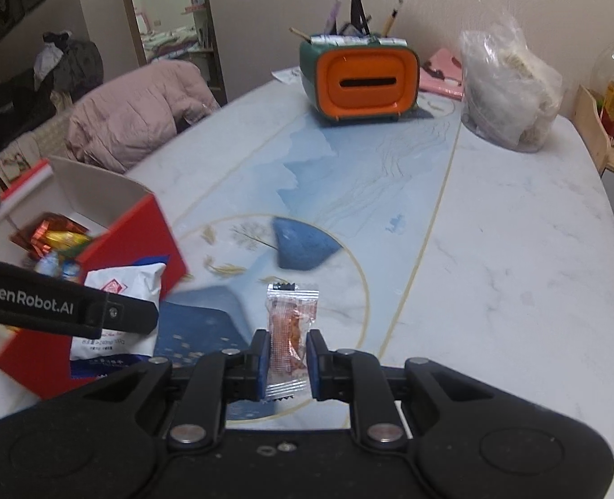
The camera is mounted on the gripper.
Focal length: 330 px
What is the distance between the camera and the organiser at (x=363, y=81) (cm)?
50.3 cm

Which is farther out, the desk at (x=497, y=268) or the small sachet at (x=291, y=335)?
the desk

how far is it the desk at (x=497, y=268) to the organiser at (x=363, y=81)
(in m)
0.363 m

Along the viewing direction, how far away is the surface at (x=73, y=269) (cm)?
30.7 cm

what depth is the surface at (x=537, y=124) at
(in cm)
45.8 cm

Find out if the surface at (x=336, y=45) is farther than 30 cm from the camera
yep

